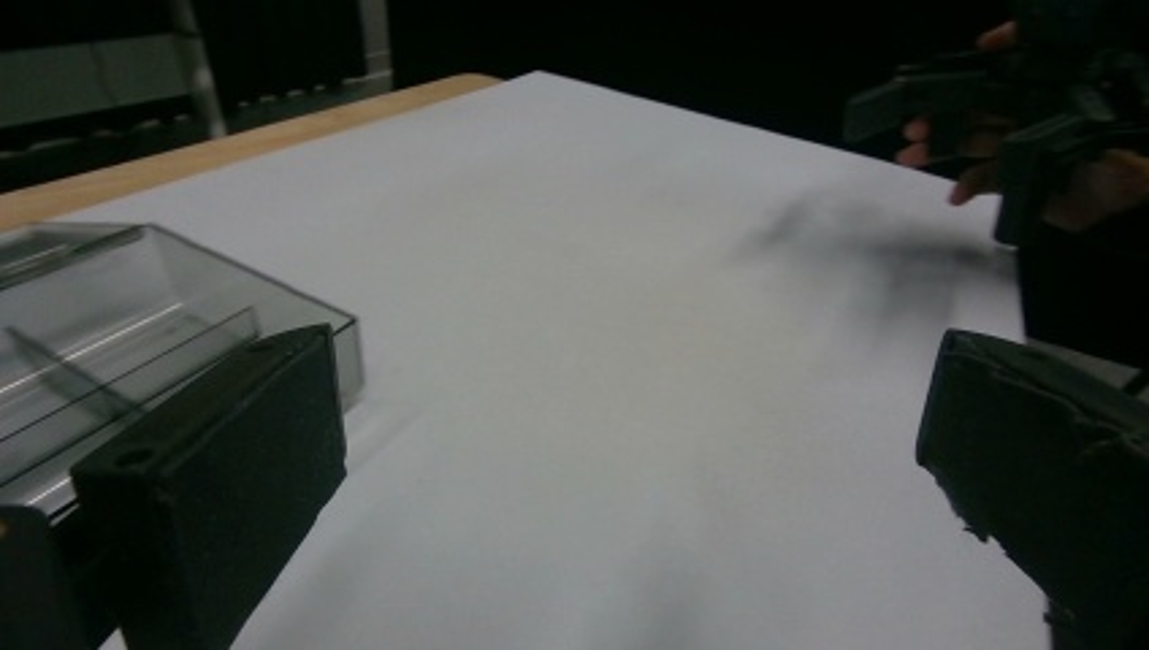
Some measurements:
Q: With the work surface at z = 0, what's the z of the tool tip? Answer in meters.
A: 0.110 m.
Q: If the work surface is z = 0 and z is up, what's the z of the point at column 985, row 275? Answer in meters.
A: 0.000 m.
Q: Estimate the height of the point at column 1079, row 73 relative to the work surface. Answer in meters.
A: 0.132 m.
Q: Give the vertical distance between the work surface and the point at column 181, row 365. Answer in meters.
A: 0.016 m.
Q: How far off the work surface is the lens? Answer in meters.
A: 0.184 m.
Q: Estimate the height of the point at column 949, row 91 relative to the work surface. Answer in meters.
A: 0.111 m.
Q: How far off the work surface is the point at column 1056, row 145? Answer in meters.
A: 0.110 m.
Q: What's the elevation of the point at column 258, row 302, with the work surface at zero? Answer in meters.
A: 0.032 m.
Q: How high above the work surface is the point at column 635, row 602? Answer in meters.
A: 0.000 m.
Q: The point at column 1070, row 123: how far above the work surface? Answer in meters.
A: 0.118 m.
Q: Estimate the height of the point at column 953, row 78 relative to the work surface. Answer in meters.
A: 0.117 m.
